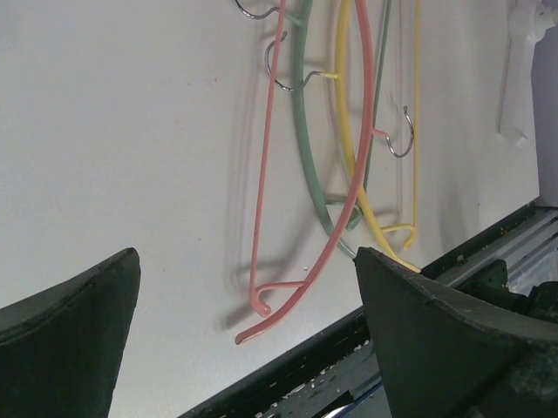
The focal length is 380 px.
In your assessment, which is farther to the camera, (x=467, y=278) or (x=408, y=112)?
(x=467, y=278)

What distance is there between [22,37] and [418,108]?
39.2cm

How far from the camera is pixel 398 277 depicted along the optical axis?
111mm

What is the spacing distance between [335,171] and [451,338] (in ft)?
1.037

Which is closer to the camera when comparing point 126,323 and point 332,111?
point 126,323

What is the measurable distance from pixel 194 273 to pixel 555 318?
394mm

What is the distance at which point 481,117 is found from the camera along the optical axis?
21.59 inches

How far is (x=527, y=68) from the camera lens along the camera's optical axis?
0.590 meters

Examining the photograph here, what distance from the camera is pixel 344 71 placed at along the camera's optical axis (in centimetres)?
39.0

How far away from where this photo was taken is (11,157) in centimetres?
22.6

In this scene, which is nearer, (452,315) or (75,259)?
(452,315)

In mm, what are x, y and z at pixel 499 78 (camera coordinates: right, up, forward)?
(321, 191, 570)

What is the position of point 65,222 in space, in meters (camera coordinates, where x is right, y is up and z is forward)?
(-0.147, -0.009, 0.246)

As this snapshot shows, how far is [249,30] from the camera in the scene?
323 mm

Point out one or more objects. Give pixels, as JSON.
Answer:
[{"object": "pink hanger", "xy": [264, 174]}, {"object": "yellow hanger", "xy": [347, 148]}, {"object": "green hanger", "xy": [304, 148]}]

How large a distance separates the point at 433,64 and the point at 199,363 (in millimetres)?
436

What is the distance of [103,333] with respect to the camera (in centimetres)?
10.8

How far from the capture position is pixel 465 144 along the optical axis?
0.527 m
